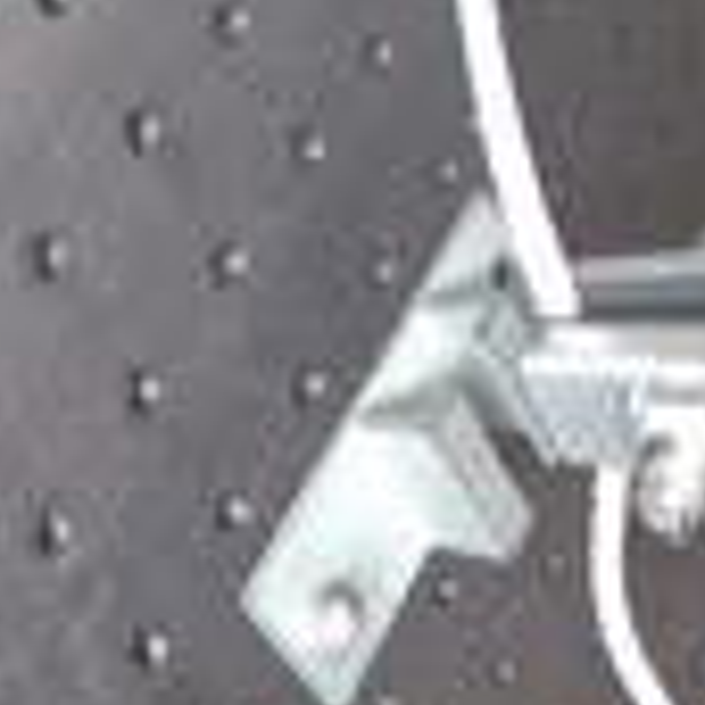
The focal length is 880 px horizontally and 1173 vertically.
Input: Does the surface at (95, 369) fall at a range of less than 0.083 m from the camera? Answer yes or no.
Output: no
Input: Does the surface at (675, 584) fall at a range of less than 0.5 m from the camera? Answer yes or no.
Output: yes
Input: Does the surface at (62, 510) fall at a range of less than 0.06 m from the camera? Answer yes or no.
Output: no
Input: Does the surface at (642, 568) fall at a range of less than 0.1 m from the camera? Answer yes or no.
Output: no
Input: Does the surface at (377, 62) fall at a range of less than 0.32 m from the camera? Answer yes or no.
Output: yes
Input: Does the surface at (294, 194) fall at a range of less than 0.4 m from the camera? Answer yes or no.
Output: yes
